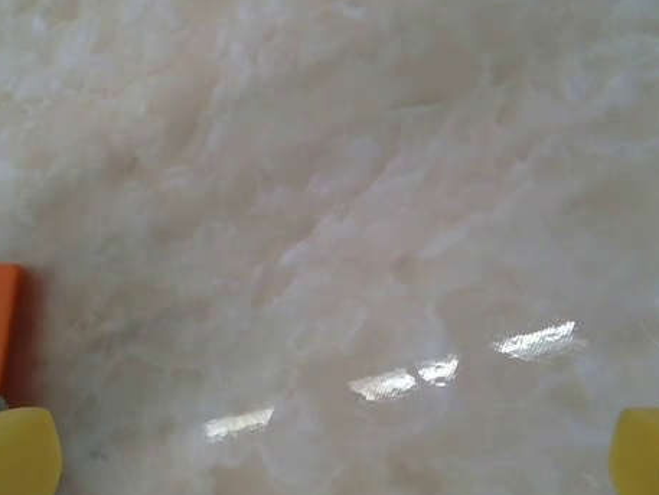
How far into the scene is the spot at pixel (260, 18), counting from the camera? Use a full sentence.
The camera sees the spot at pixel (260, 18) at a depth of 28.2 centimetres.
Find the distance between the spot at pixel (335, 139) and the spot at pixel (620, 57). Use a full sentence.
The distance of the spot at pixel (335, 139) from the spot at pixel (620, 57) is about 12.0 centimetres.
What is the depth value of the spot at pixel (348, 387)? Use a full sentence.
The spot at pixel (348, 387) appears at a camera distance of 23.9 centimetres.
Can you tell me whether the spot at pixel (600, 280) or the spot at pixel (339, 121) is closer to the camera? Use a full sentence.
Weighing the spot at pixel (600, 280) against the spot at pixel (339, 121) for camera distance, the nearer is the spot at pixel (600, 280).
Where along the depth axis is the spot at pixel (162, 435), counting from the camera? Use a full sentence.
The distance from the camera to the spot at pixel (162, 435) is 27.6 centimetres.
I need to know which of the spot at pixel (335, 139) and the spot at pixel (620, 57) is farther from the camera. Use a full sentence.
Of the spot at pixel (335, 139) and the spot at pixel (620, 57), the more remote from the camera is the spot at pixel (335, 139).
